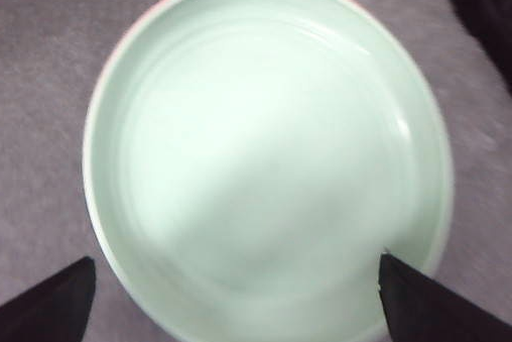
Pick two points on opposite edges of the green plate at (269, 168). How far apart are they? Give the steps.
True size ≈ 20.1 cm
Opposite edges: (151, 317), (380, 24)
Size in pixels = √((380 − 151)² + (317 − 24)²) = 372 px
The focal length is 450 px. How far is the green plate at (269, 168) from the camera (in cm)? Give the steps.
Distance from the camera = focal length × true size / size in pixels = 450 × 20.1 / 372 = 24.3 cm
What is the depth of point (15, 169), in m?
0.234
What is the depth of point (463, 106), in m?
0.316
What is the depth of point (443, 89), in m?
0.313
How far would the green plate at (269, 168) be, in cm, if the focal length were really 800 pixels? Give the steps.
Distance from the camera = focal length × true size / size in pixels = 800 × 20.1 / 372 = 43.2 cm
